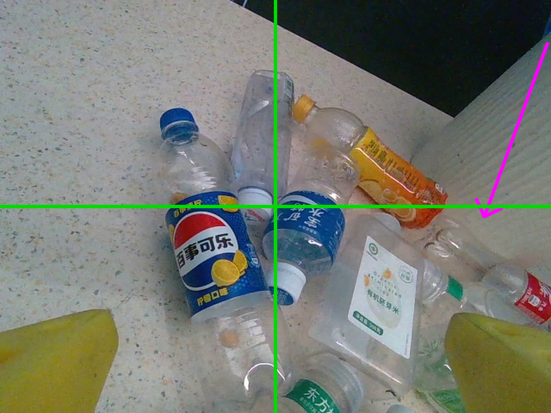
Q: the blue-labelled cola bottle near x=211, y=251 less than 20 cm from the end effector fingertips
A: Yes.
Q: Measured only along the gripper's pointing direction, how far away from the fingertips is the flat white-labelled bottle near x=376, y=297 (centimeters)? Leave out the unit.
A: 14.2
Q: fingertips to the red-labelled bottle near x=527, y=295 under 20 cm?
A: No.
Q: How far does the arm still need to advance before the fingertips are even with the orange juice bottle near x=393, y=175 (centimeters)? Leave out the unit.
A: 28.0
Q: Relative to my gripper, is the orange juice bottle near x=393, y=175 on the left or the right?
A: right
